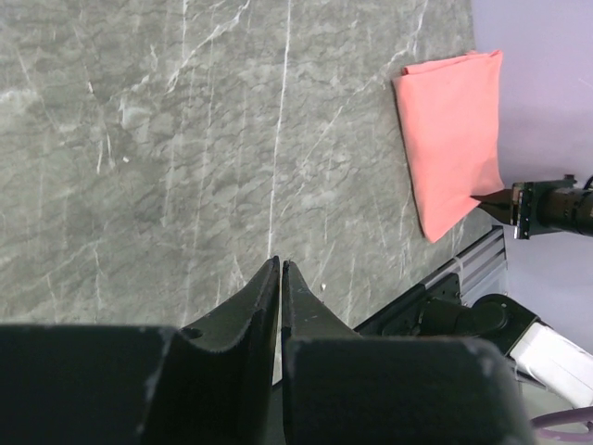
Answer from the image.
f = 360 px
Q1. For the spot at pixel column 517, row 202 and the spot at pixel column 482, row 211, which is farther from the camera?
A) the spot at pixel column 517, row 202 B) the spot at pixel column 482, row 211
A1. B

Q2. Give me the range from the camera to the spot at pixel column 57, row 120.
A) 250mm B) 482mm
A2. A

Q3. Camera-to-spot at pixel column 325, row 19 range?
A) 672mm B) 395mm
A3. B

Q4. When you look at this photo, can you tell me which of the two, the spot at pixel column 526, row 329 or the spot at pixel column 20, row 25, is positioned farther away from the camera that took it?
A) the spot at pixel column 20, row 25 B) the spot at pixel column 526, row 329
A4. B

